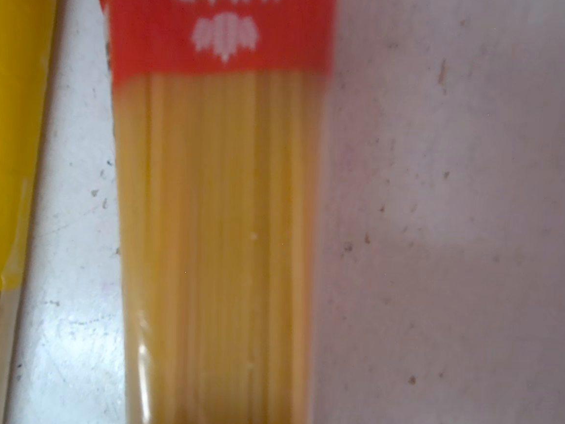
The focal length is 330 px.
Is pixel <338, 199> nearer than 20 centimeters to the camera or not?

yes

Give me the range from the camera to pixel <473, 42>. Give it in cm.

roughly 11 centimeters

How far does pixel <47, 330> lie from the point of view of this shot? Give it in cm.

roughly 10 centimeters

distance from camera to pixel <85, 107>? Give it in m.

roughly 0.10 meters

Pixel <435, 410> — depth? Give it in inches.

roughly 4 inches

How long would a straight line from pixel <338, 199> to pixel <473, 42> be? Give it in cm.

roughly 6 centimeters

